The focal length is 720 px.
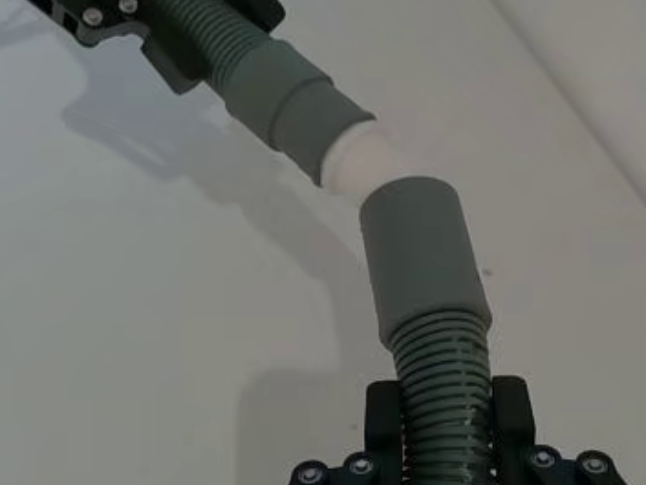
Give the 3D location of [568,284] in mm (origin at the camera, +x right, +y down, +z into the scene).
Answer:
(129, 22, 368)

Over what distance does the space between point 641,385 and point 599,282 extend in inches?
2.35

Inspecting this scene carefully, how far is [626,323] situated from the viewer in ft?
1.180

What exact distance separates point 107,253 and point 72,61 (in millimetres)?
115

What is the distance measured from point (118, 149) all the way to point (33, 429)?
13.4cm

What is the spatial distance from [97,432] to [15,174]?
0.123 meters

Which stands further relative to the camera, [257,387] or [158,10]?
[257,387]

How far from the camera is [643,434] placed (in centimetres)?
32.0

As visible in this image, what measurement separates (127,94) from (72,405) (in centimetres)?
16.2

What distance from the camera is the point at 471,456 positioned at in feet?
0.475

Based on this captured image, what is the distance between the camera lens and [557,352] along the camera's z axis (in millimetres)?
343

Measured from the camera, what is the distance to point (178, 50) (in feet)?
0.648

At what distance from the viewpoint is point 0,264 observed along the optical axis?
0.980ft

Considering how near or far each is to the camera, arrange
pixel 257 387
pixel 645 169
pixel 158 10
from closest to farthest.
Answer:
1. pixel 158 10
2. pixel 257 387
3. pixel 645 169

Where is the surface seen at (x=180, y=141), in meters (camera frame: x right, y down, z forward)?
(-0.066, -0.048, 0.352)

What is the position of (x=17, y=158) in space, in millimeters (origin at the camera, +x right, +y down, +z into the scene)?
(-131, -36, 329)

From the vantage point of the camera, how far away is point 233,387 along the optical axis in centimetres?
28.9

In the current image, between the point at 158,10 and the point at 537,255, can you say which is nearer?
the point at 158,10

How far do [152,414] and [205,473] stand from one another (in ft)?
0.099

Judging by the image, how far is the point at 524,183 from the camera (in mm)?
399

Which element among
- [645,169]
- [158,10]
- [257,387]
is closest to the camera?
[158,10]

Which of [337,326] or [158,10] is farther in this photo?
[337,326]

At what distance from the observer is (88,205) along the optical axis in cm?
32.2
